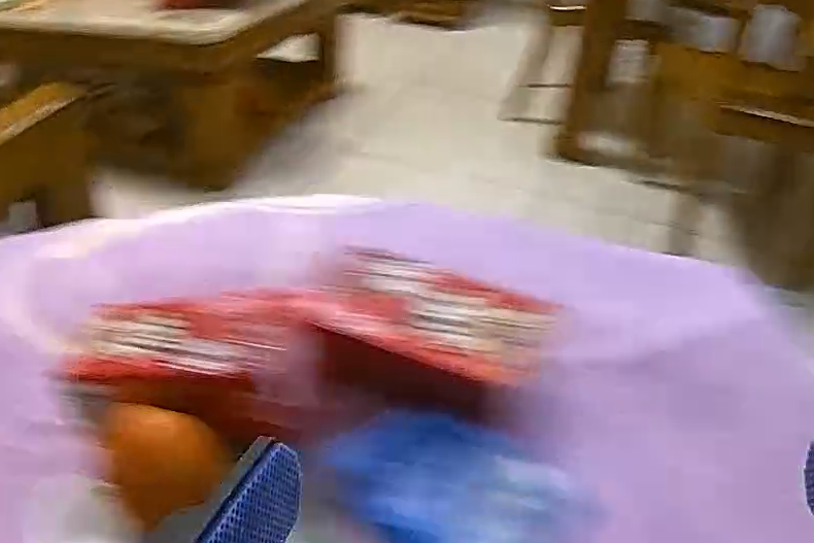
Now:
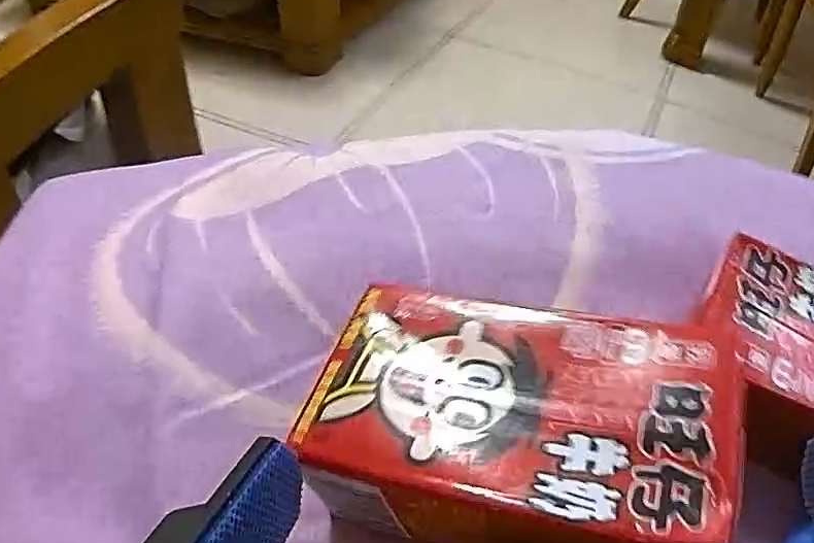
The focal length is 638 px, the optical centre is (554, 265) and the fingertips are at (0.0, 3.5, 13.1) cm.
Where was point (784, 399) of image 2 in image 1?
[340, 335]
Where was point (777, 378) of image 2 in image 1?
[340, 320]
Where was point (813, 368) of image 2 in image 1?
[382, 319]
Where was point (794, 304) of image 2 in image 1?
[376, 283]
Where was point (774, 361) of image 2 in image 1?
[343, 312]
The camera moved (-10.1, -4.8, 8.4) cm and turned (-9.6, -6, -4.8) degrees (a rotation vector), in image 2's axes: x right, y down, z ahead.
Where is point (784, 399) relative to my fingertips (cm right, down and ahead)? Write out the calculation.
In image 1: (340, 335)
Lens distortion: too large to triangulate
Depth by eye: about 13.6 cm
Right of the camera: about 5.2 cm
Down from the camera: about 3.0 cm
From the fingertips = (right, down, depth) - fingertips = (5.2, 3.0, 13.6) - (0.0, 3.5, 13.1) = (5.2, -0.5, 0.5) cm
Between the fingers? no
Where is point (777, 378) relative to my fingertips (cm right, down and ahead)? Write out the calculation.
In image 1: (340, 320)
Lens distortion: small
With the camera's turn undone = (340, 320) rotated by (9.6, 6, 4.8) degrees = (413, 198)
Parallax in x = 413 - 777 = -364 px
Pixels from centre = 413 - 554 = -141 px
Depth = (focal length * move right - pixels from centre * move ahead) / parallax = (638 * (-10.1) - (-141) * 8.4) / (-364) = (-6443.8 - (-1184.4)) / (-364) = -5259.4 / (-364) = 14.4 cm
Right of the camera: about 5.4 cm
Down from the camera: about 2.7 cm
From the fingertips = (right, down, depth) - fingertips = (5.4, 2.7, 14.4) - (0.0, 3.5, 13.1) = (5.4, -0.8, 1.3) cm
Between the fingers? no
